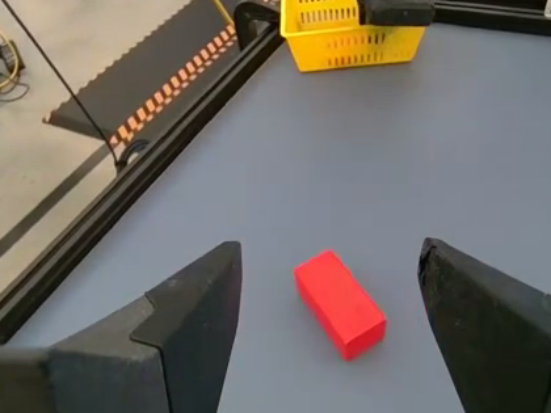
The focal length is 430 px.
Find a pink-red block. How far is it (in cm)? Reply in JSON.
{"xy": [337, 300], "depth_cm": 25.9}
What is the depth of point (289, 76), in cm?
47.5
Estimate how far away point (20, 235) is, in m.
1.520
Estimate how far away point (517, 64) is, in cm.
43.7
